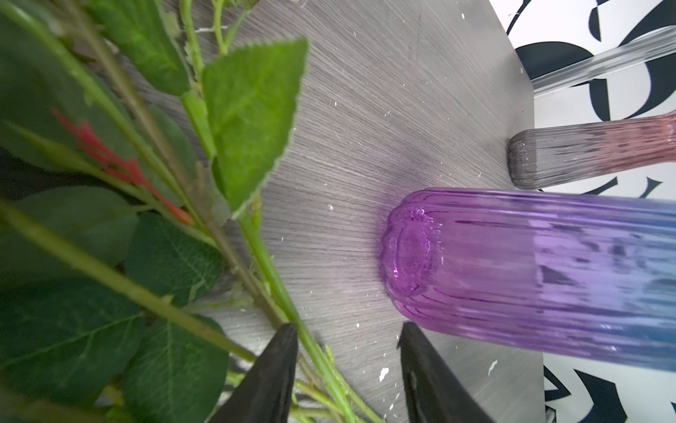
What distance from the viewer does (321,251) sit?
15.6 cm

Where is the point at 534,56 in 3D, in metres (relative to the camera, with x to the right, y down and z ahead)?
(0.449, -0.326, 0.565)

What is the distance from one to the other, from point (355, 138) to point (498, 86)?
38.1cm

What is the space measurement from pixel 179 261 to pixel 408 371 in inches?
3.78

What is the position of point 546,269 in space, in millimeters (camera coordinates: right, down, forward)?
(102, 32, 120)

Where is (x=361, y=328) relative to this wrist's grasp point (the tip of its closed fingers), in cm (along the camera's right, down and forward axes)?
(1.1, 3.6, 8.1)

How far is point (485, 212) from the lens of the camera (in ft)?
0.47

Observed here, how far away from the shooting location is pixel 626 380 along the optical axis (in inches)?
17.80

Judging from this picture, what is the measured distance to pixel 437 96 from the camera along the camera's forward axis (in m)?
0.27

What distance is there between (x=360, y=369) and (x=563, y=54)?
0.77m

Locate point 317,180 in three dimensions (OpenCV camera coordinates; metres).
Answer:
(-0.019, -0.014, 0.158)

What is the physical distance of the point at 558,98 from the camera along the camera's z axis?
610mm

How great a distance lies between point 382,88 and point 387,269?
0.473 feet

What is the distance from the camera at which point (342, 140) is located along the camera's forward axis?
174 millimetres

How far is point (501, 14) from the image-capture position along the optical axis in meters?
0.48

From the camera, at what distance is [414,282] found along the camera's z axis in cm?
16.3

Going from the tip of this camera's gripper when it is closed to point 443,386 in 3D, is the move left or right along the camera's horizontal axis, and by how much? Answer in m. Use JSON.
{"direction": "right", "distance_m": 0.026}

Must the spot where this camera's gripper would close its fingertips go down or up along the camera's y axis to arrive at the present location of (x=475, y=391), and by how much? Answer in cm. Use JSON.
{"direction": "down", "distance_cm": 16.4}

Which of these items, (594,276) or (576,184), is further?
(576,184)

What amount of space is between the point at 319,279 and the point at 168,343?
8.4cm

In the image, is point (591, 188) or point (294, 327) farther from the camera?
point (591, 188)

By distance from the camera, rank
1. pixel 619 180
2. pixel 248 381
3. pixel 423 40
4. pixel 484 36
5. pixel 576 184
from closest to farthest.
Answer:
pixel 248 381 → pixel 423 40 → pixel 484 36 → pixel 619 180 → pixel 576 184

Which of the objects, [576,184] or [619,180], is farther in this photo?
[576,184]

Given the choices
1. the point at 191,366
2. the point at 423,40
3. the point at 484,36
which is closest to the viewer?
the point at 191,366

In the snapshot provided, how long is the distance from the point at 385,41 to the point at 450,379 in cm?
23.6

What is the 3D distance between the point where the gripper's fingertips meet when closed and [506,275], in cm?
9.6

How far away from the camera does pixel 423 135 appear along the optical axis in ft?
0.81
